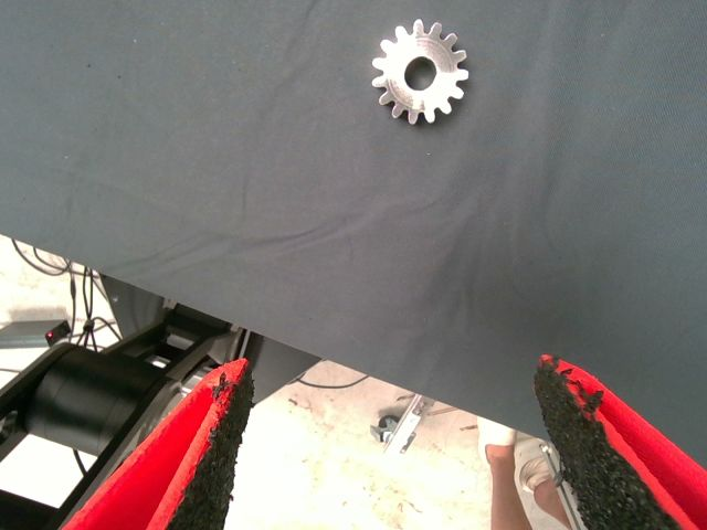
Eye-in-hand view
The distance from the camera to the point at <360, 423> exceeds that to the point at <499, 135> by 1.245 meters.
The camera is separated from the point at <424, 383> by 0.322 meters.
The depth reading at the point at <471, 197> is 0.271 meters.
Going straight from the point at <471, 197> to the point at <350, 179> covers 0.078 meters.
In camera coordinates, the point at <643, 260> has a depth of 0.277 meters.
